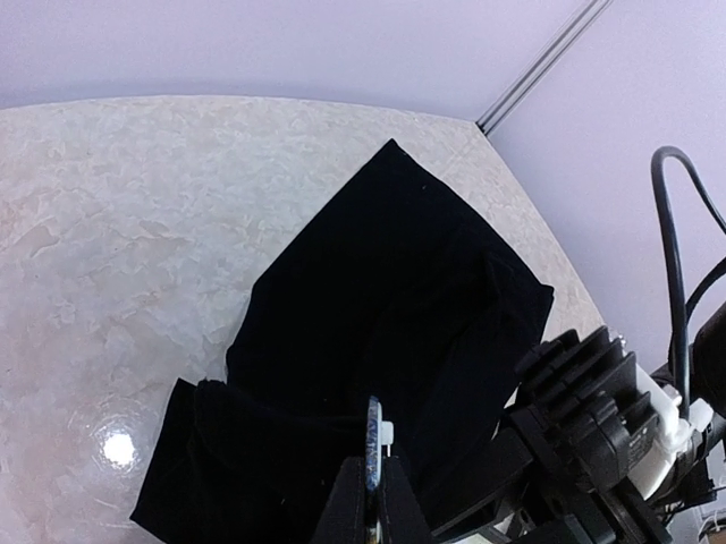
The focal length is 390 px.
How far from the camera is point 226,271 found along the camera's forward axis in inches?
13.54

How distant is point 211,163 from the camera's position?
1.305 feet

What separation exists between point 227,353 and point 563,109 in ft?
2.478

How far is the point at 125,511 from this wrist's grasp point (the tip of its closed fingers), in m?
0.227

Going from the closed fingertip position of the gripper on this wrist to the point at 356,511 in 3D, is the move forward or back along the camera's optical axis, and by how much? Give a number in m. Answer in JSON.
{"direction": "back", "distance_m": 0.027}

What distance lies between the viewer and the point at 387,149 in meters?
0.525

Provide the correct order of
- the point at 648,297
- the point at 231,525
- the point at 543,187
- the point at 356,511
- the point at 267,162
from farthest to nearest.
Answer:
the point at 543,187
the point at 648,297
the point at 267,162
the point at 231,525
the point at 356,511

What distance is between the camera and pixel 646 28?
0.502 meters

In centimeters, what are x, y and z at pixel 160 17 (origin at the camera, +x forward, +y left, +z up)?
(33.8, 22.1, 27.6)

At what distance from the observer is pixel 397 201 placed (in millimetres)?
482

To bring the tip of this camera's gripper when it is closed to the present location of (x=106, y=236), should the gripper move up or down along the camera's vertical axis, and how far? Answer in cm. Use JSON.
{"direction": "up", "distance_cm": 8.1}

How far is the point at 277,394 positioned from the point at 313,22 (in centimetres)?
44.1

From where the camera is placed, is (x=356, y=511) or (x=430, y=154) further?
(x=430, y=154)

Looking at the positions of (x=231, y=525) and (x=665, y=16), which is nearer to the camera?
(x=231, y=525)

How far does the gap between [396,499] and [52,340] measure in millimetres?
293

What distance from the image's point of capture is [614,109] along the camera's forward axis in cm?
60.3

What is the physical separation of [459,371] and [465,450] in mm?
83

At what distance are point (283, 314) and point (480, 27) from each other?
0.558m

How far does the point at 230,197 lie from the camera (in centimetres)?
38.7

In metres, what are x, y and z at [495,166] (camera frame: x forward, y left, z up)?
(0.715, -0.256, 0.196)

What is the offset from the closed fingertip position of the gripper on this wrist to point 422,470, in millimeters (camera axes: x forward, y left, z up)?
(222, -53, -125)

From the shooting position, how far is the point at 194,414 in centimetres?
26.0

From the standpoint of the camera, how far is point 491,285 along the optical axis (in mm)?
465

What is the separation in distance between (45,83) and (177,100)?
171 millimetres

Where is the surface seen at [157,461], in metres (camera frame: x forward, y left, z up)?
(0.234, 0.145, -0.138)

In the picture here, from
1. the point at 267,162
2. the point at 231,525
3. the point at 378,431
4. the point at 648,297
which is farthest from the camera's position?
the point at 648,297

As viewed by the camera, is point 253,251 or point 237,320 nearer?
point 237,320
